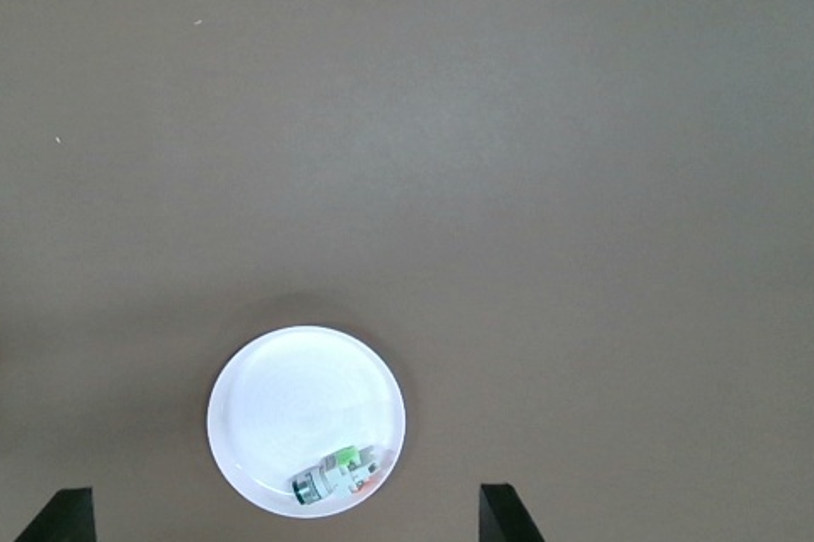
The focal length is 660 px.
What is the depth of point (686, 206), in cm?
61.5
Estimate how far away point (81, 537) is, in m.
0.142
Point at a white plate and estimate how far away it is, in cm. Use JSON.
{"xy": [304, 392], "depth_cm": 62.0}
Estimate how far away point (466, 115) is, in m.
0.603
